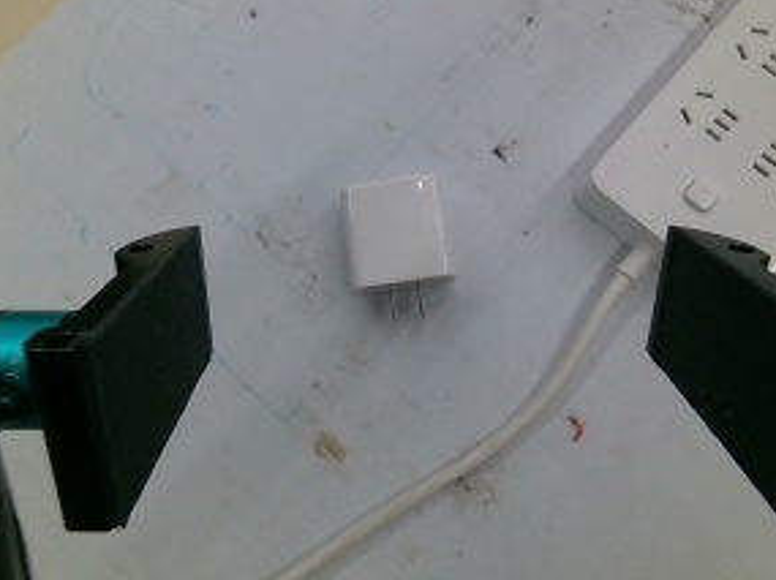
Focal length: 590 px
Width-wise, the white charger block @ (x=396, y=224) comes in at 4.4 centimetres.
